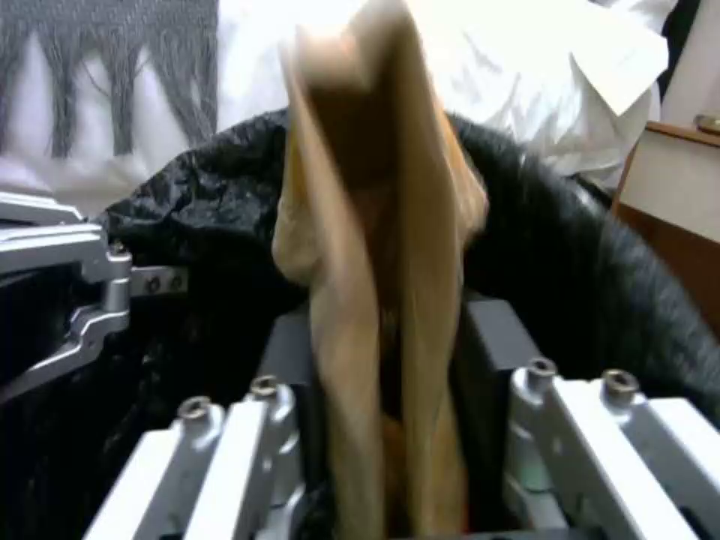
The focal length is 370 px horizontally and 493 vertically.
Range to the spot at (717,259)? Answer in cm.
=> That's 98.8cm.
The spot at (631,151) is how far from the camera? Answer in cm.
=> 92.0cm, roughly.
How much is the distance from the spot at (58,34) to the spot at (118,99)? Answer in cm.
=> It comes to 6.0cm.
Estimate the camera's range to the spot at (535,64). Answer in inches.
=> It's about 28.3in away.
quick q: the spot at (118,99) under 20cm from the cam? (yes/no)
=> No
